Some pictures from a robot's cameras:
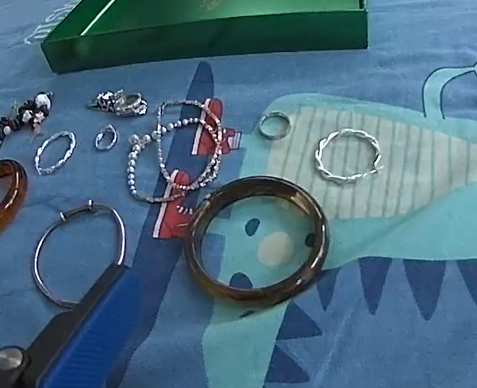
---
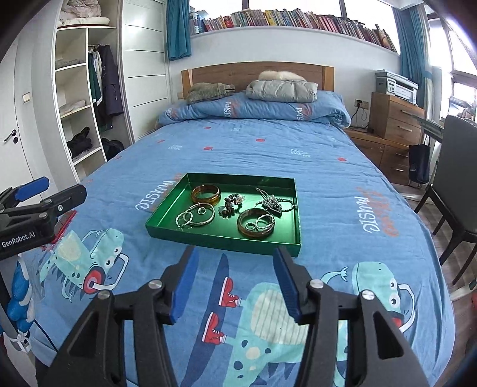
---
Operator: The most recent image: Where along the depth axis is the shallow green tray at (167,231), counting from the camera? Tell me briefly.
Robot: That's 12.9 inches.
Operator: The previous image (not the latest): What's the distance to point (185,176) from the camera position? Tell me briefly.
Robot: 10.4 inches or so.
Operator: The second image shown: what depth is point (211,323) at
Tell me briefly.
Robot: Maybe 8.5 inches.
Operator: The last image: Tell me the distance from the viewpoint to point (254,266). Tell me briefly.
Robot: Somewhere near 11.4 inches.
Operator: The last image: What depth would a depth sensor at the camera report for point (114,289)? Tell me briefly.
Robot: It's roughly 10.1 inches from the lens.
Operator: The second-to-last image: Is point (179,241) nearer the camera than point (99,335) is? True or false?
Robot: False.
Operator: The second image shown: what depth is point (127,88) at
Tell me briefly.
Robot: The depth is 46.0 inches.
